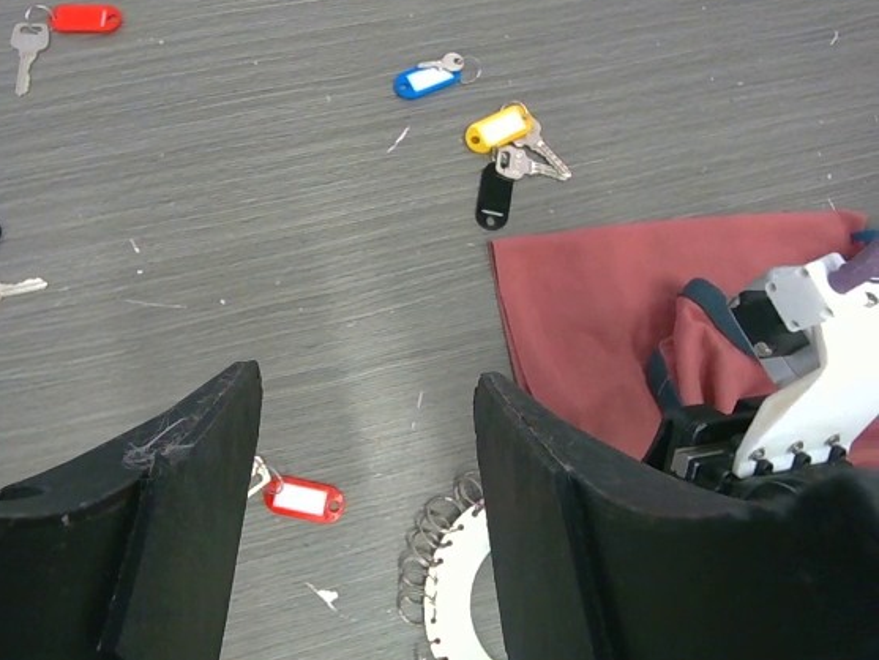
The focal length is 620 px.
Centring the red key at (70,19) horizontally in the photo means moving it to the right.
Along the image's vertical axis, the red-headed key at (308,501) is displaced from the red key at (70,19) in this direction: down.
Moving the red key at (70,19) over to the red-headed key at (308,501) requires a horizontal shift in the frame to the right.
